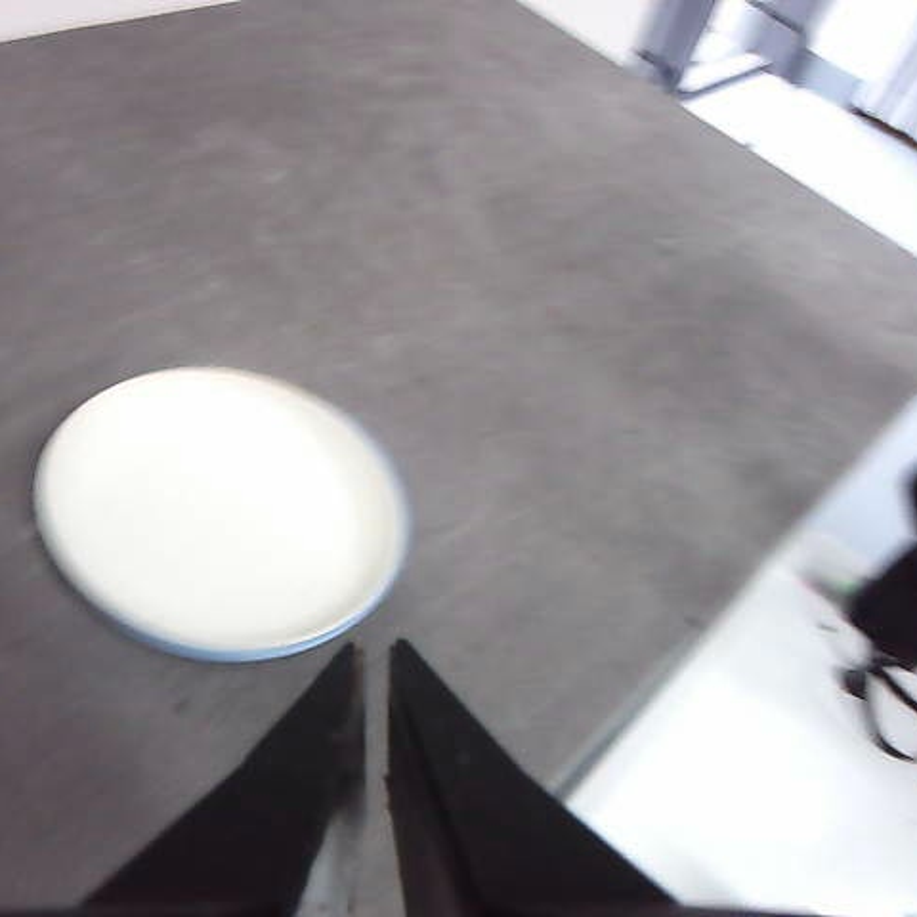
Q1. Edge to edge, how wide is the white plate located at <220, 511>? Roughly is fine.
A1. Roughly 0.22 metres.

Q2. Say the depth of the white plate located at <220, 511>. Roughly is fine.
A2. The depth is 0.52 metres.

